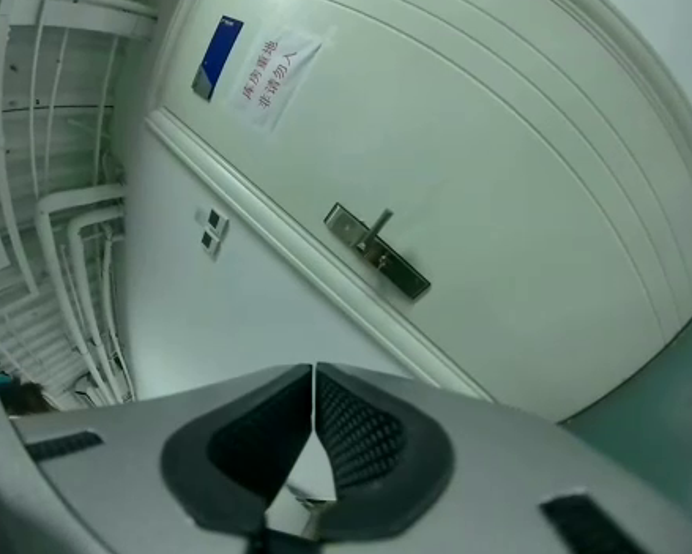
Operator: Please report the distance between the lens and the spot at pixel [126, 103].
Robot: Around 68.7 centimeters
Operator: What is the depth value of the spot at pixel [457, 240]?
Robot: Around 54.2 centimeters
Operator: What's the camera depth reading for the spot at pixel [100, 174]?
Robot: Around 83.5 centimeters
Operator: Report the depth value at the spot at pixel [506, 120].
Robot: Around 39.7 centimeters
